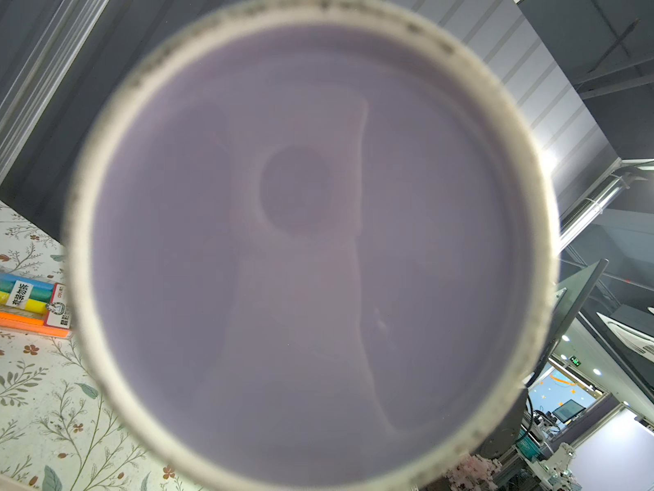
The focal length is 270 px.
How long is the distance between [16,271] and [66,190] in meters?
0.202

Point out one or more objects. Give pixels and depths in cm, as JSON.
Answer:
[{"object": "highlighter pack", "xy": [12, 298], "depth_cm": 36.3}]

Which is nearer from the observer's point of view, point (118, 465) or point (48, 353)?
point (118, 465)

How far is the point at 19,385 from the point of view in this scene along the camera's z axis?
0.316m

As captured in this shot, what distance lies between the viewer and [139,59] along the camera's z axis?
1.662ft

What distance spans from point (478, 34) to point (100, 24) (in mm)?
728

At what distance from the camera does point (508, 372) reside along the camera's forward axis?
0.052 metres

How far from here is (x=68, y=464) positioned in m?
0.300

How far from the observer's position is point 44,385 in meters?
0.336

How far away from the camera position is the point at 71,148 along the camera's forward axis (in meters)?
0.525

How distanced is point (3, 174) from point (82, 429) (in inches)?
20.94

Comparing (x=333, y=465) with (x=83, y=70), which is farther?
(x=83, y=70)

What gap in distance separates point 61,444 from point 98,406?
0.190 feet

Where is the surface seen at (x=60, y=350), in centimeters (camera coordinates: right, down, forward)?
(-39.5, 14.6, 38.0)

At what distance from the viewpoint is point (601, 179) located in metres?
0.677

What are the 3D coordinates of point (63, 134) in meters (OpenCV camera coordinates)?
(-0.532, -0.209, 0.518)

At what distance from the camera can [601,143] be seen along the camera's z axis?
66.0 cm

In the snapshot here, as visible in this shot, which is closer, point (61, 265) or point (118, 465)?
point (118, 465)
